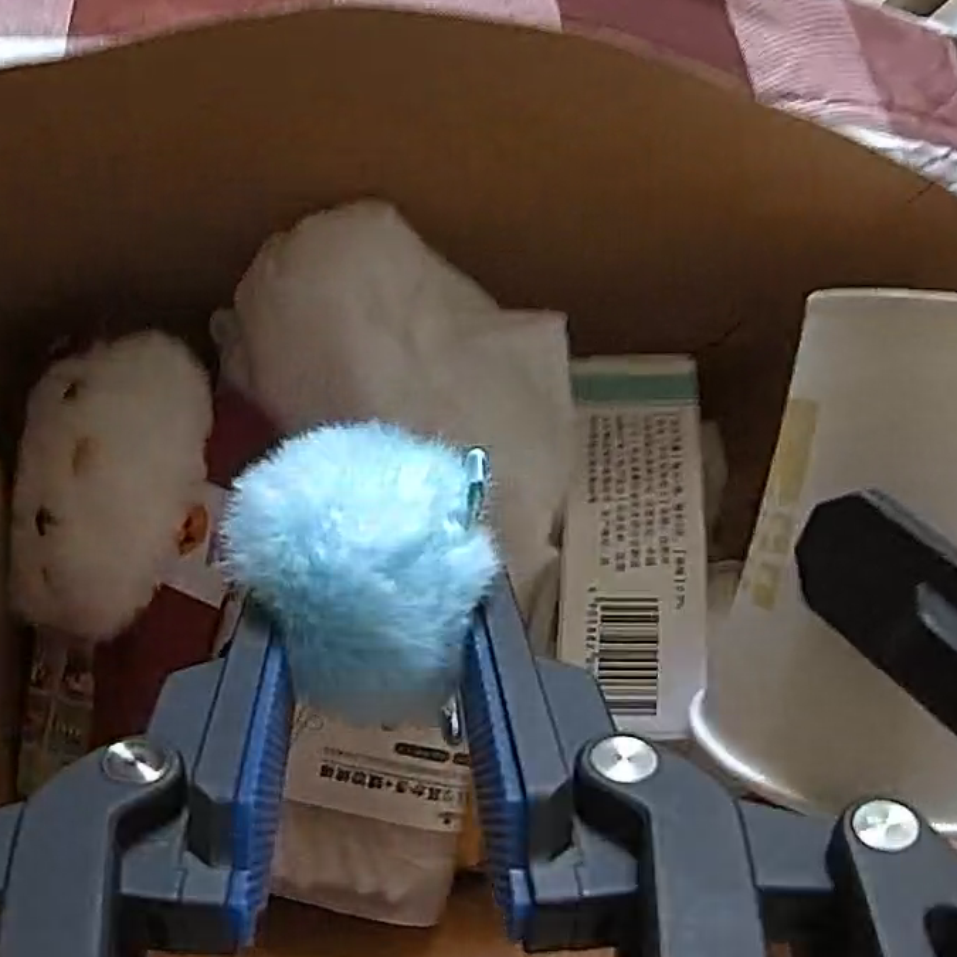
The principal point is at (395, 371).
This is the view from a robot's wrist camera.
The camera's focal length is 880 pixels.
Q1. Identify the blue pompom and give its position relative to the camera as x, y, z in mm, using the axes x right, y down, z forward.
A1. (-5, 19, 113)

